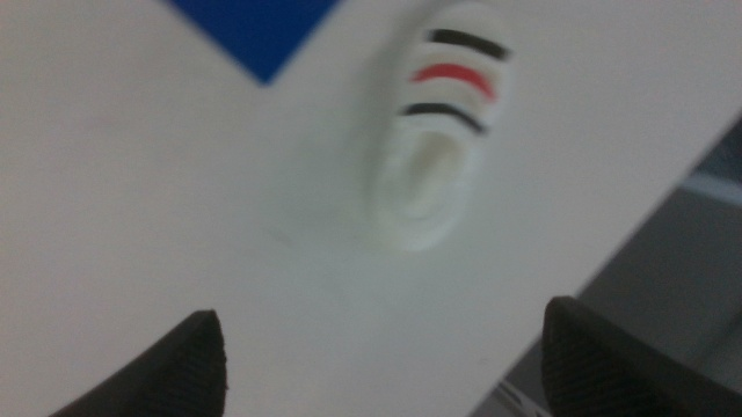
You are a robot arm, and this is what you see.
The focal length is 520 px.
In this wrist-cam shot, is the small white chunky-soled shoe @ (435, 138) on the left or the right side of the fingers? Right.
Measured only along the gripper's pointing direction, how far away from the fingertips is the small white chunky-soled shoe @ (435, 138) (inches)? Approx. 5.7 inches.
